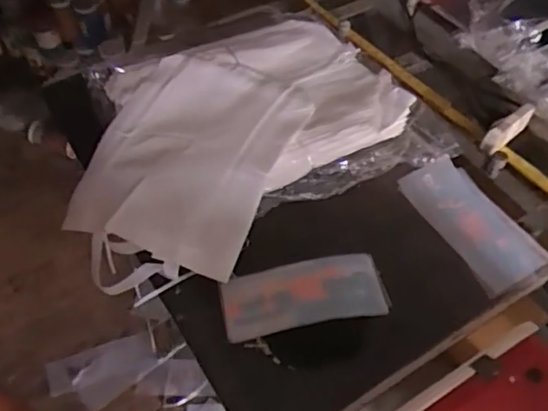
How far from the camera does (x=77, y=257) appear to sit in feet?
5.476

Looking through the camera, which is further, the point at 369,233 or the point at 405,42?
the point at 405,42

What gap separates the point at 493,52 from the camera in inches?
48.34

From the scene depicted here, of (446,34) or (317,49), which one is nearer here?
(317,49)

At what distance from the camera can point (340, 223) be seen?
938mm

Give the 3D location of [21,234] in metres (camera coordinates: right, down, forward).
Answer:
(-0.780, 0.090, 1.751)

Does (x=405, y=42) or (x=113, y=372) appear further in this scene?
(x=113, y=372)

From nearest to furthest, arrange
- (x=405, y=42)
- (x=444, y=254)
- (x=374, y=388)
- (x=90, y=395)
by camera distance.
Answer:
(x=374, y=388) < (x=444, y=254) < (x=405, y=42) < (x=90, y=395)

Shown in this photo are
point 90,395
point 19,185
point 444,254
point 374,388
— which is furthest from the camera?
point 19,185

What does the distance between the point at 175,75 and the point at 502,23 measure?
2.371 feet

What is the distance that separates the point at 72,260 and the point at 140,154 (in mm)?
860

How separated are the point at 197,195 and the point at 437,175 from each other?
42.3 centimetres

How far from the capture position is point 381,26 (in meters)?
1.382

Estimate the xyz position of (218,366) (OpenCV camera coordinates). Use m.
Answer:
(-0.077, 0.225, 0.794)

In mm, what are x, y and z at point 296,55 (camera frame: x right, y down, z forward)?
(45, -295, 1119)

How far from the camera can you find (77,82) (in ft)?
3.418

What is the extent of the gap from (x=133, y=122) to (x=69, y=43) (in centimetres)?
123.6

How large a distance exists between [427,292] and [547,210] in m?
0.307

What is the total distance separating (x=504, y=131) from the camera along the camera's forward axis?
1.022m

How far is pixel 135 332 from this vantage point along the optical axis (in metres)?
1.642

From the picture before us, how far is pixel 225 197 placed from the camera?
0.881 meters

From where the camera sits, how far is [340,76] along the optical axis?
3.602ft

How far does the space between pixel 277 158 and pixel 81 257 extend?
95.5cm
